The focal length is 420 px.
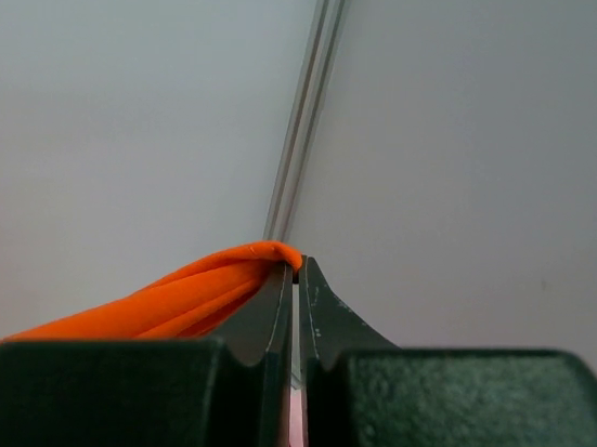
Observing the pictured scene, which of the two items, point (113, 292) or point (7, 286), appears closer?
point (7, 286)

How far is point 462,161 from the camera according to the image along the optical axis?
1.564 ft

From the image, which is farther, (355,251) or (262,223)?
(262,223)

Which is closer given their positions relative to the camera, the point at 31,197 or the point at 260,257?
the point at 260,257

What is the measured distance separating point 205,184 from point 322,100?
0.671 feet

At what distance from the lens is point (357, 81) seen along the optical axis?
1.829 feet

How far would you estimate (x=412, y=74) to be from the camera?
50.2 centimetres

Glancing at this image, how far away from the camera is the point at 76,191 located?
448 millimetres

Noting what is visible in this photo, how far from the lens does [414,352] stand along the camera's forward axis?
33 millimetres

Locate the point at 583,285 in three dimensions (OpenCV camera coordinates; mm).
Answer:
(280, 61, 412)

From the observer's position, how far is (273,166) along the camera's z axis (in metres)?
0.644

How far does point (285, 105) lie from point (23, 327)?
0.429 meters

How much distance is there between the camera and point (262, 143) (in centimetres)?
60.3

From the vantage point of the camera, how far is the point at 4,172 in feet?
1.284

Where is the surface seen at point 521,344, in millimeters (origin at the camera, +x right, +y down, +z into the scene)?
(246, 134, 464)

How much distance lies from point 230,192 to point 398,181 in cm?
23.5

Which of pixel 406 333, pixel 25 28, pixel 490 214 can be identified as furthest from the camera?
pixel 406 333

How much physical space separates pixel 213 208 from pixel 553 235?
41.7 cm

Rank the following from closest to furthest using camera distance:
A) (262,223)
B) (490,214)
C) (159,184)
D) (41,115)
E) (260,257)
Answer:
1. (260,257)
2. (41,115)
3. (490,214)
4. (159,184)
5. (262,223)

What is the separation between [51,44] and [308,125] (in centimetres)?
34.0

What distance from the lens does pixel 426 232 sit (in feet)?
1.717

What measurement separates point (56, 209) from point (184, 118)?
0.171 m

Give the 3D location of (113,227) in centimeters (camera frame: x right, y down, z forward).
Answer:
(-22.0, 0.5, 50.1)
